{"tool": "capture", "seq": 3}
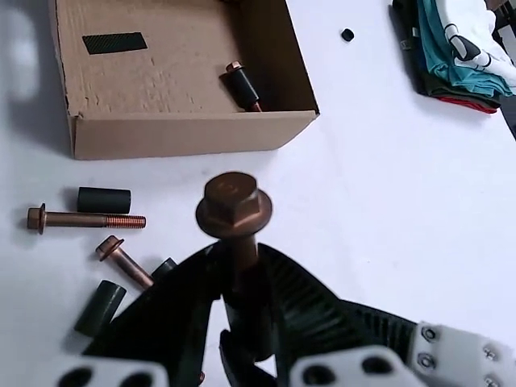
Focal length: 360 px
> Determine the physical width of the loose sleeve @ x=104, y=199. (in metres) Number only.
0.017
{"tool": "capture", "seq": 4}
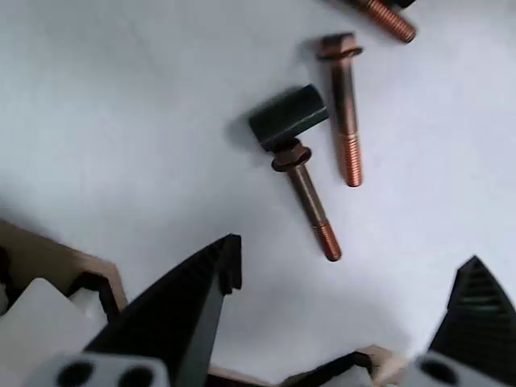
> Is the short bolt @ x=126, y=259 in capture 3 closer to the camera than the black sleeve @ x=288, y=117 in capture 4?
No
